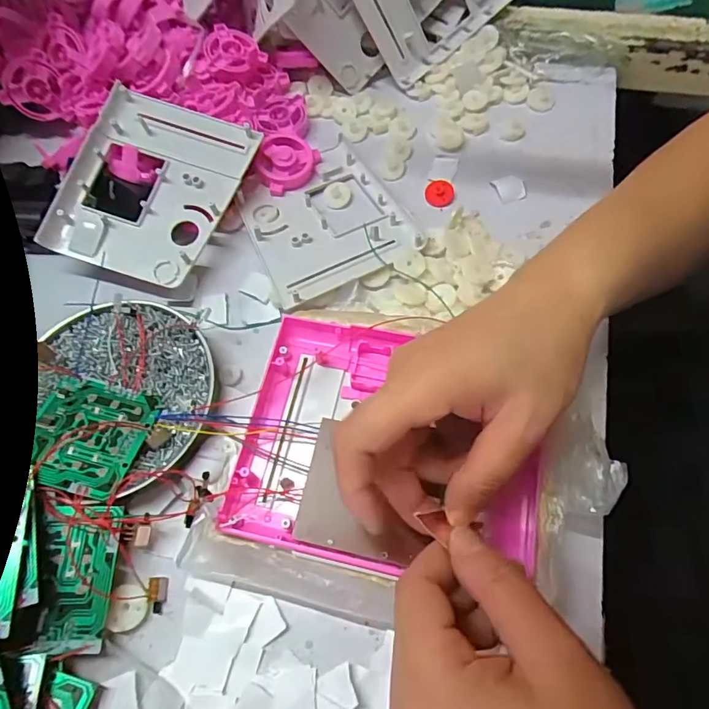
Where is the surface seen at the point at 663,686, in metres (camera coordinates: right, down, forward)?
(0.166, 0.178, 0.257)

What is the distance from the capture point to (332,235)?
0.375 meters

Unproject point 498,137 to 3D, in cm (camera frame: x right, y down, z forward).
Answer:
(12.6, -19.0, 41.9)

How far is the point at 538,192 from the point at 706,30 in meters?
0.244

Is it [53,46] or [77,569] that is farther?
[53,46]

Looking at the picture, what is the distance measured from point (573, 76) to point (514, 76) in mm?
57

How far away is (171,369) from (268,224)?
139mm

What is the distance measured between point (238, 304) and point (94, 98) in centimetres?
24.4

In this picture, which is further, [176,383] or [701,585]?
[176,383]

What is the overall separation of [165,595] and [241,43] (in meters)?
0.446

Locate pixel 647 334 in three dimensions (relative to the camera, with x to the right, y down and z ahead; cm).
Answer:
(17.2, -1.2, 28.2)

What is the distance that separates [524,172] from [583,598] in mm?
316

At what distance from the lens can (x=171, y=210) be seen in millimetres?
367

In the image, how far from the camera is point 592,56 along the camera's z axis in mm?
446

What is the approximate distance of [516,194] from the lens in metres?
0.389

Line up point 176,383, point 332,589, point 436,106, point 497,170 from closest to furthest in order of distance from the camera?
point 332,589, point 176,383, point 497,170, point 436,106

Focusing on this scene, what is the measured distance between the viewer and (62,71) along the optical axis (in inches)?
16.94

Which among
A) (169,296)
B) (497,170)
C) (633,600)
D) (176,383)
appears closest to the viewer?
(633,600)

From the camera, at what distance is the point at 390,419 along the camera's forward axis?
192 mm

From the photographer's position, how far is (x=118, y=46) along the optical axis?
404 millimetres

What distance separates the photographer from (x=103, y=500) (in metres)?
0.277

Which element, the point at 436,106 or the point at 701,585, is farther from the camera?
the point at 436,106

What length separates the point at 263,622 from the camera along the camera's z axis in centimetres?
26.7
